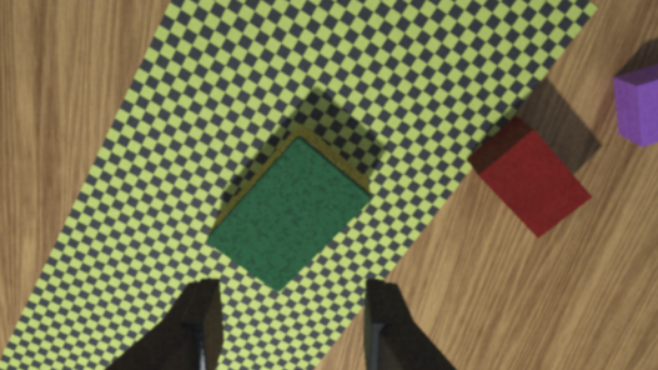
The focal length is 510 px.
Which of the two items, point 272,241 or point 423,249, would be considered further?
point 423,249

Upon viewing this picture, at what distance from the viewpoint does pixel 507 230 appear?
39.7cm

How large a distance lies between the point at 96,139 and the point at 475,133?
0.273m

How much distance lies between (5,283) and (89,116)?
16.7 centimetres

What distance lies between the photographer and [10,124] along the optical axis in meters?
0.366

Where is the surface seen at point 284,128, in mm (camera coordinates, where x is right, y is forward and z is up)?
(-32, 365, 41)

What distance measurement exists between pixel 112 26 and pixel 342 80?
0.156 meters

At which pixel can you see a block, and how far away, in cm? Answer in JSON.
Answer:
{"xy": [528, 176], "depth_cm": 34.2}

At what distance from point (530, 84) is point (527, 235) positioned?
4.74 inches

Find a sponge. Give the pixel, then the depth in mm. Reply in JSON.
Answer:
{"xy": [290, 209], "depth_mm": 351}

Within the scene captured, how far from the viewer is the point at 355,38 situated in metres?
0.341

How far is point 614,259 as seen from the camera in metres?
0.406

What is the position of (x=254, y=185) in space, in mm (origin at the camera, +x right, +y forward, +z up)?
(-51, 346, 0)

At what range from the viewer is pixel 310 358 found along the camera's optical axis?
0.445 m

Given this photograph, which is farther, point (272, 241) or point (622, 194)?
point (622, 194)

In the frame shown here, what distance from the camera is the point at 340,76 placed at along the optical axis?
35.1 centimetres

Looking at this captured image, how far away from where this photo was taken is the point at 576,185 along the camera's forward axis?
344mm

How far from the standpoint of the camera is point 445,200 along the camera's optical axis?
0.386m
